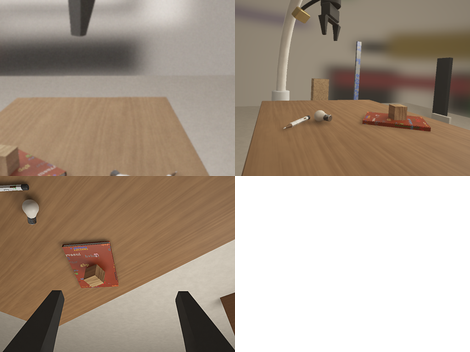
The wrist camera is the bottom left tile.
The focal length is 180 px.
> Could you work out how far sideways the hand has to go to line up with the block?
Left by 62 millimetres.
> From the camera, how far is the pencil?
341 millimetres.
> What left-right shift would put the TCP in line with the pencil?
Left by 195 millimetres.
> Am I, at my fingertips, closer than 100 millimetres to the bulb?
No.
